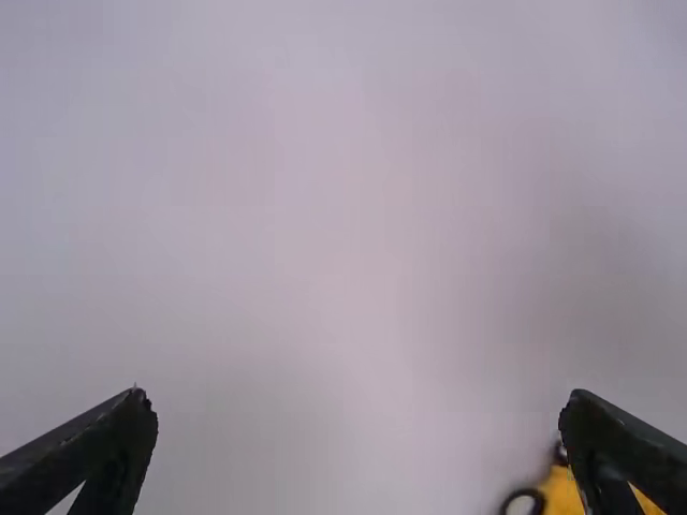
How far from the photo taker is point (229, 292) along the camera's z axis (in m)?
0.236

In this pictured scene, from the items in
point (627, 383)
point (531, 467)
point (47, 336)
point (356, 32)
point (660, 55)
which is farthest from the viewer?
point (660, 55)

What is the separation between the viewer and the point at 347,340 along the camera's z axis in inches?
9.52

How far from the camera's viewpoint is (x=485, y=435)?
0.244m

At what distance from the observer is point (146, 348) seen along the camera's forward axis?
0.221 meters

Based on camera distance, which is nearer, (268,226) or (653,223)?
(268,226)

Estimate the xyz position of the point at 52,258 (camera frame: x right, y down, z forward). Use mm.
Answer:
(-161, -2, 223)

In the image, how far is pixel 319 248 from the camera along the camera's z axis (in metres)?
0.251

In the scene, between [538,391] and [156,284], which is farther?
[538,391]

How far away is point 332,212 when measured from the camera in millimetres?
258

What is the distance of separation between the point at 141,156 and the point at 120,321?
96 millimetres

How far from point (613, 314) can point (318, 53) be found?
266 mm

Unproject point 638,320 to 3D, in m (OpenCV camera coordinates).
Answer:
(0.193, 0.040, 0.281)

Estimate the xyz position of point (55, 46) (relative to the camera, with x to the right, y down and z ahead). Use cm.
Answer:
(-17.9, -13.0, 25.0)

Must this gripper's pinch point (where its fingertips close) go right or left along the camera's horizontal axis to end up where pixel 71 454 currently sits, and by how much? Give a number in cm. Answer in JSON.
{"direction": "left", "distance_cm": 4.7}

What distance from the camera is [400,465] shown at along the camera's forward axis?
0.232 m

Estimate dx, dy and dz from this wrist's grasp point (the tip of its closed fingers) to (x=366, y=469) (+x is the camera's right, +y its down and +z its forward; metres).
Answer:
(0.007, 0.079, 0.133)

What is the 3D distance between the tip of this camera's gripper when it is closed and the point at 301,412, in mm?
145

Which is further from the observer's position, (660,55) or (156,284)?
(660,55)

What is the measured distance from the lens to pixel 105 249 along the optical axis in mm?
229

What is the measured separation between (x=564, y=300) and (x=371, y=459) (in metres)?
0.159

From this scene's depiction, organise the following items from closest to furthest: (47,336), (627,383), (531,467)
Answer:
(47,336) < (531,467) < (627,383)

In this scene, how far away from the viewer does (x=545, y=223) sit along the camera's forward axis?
0.936 ft

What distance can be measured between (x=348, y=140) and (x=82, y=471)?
0.771 feet

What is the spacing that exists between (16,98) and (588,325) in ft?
1.232

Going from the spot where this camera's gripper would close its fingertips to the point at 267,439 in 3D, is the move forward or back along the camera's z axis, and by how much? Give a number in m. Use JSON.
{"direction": "forward", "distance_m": 0.127}

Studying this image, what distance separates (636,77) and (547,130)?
0.336 ft
